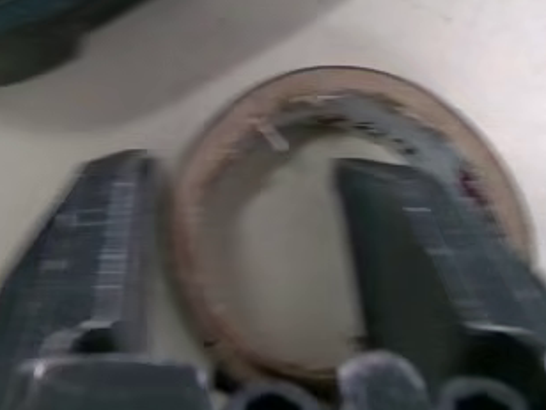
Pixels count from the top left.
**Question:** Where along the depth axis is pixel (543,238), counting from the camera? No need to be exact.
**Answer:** 12 cm.

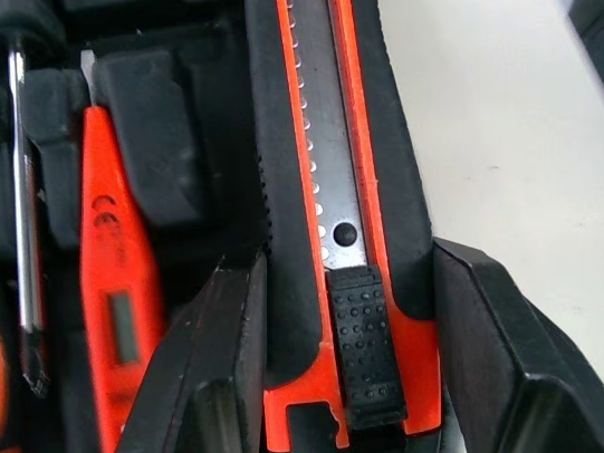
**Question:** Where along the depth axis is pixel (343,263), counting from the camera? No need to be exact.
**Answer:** 10 cm.

